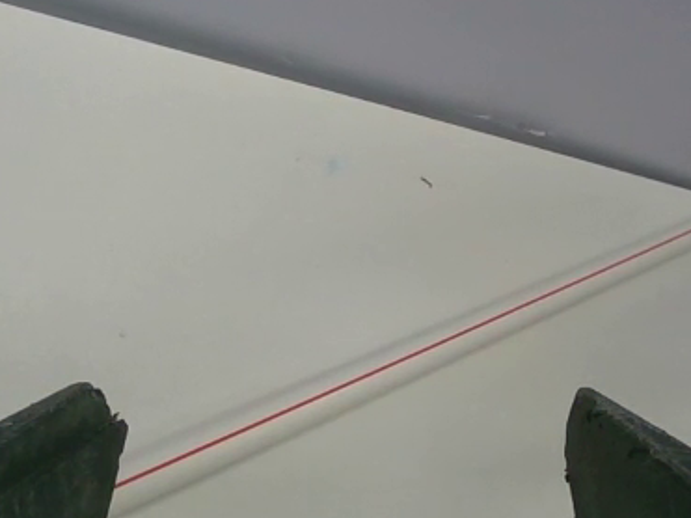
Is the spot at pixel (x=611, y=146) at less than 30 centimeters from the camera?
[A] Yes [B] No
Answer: B
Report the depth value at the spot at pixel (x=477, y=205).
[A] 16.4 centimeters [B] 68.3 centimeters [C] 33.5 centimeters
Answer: B
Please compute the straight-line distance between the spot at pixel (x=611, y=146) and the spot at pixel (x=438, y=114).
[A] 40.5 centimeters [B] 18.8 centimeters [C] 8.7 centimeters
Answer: B
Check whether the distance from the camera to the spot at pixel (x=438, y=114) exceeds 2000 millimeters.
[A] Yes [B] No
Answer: B
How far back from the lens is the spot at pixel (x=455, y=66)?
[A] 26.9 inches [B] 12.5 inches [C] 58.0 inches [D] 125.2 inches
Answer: A
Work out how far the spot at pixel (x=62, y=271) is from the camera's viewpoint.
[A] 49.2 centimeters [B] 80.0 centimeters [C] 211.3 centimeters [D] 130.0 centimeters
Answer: A
